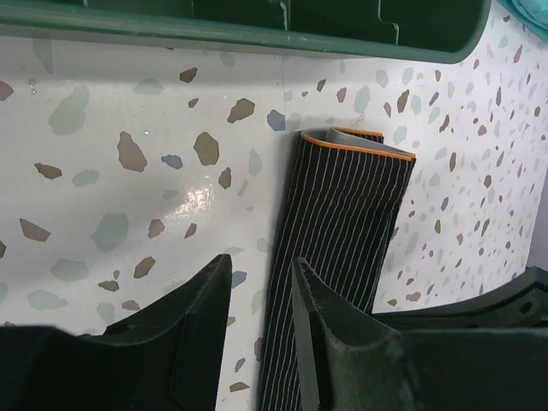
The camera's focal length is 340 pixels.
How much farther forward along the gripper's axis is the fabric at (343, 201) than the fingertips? 0.071 m.
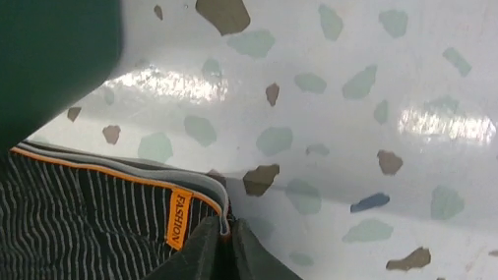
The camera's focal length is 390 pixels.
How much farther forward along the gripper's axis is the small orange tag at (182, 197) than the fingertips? 0.022 m.
